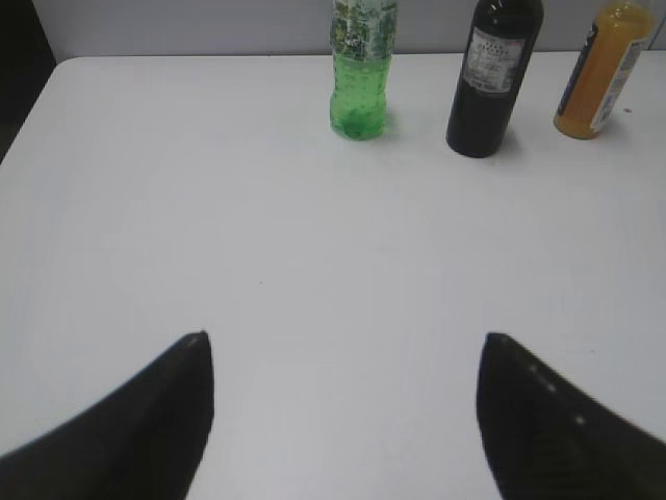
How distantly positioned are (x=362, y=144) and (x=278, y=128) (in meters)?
0.09

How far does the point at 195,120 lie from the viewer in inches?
21.20

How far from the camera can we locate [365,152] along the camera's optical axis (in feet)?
1.67

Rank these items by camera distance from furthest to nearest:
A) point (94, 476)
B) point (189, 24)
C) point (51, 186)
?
point (189, 24), point (51, 186), point (94, 476)

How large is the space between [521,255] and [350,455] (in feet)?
0.70

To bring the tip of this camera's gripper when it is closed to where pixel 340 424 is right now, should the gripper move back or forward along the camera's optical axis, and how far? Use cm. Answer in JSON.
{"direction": "forward", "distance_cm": 19.4}

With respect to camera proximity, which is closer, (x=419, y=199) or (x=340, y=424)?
(x=340, y=424)

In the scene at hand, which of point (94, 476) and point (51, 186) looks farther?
point (51, 186)

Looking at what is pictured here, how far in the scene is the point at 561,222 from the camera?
44.5 cm

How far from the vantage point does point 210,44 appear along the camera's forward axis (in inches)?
25.07

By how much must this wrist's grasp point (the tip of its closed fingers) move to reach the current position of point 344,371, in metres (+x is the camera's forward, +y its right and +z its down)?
(0.219, 0.004, 0.058)

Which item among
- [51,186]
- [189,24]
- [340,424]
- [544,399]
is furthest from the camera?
[189,24]

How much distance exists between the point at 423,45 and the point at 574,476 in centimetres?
65.3

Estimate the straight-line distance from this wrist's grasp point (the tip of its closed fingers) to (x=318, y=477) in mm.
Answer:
203

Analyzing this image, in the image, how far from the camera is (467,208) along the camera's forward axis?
1.492 feet

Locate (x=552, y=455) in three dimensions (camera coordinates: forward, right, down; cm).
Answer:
(8.4, 3.5, 3.6)

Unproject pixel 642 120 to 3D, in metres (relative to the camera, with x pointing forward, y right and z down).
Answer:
(0.564, 0.335, -0.126)

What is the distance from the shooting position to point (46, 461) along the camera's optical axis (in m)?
0.07

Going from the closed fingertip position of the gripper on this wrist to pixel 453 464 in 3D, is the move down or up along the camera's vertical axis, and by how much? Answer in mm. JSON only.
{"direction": "down", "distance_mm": 101}

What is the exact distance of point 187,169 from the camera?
481 mm

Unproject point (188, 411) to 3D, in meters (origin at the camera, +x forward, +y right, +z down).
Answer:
(0.102, -0.029, 0.035)

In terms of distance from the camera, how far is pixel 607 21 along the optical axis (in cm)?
47.1

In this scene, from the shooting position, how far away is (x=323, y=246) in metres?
0.42

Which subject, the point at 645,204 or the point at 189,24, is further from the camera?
the point at 189,24

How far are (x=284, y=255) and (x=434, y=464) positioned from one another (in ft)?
0.61

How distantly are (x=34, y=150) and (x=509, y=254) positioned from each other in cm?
44.6

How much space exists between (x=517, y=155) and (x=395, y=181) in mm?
133
